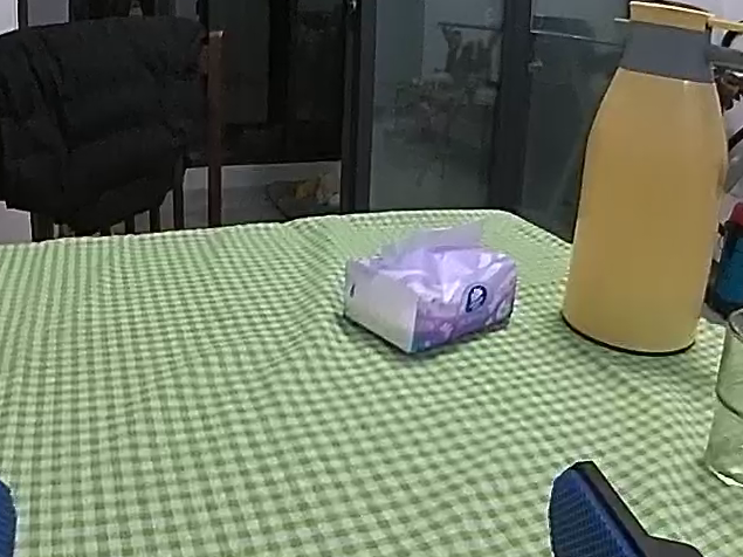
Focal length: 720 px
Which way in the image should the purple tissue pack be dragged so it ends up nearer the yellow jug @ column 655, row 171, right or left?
right
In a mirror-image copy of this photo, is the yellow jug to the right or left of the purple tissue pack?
left
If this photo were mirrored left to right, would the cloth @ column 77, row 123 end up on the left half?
no
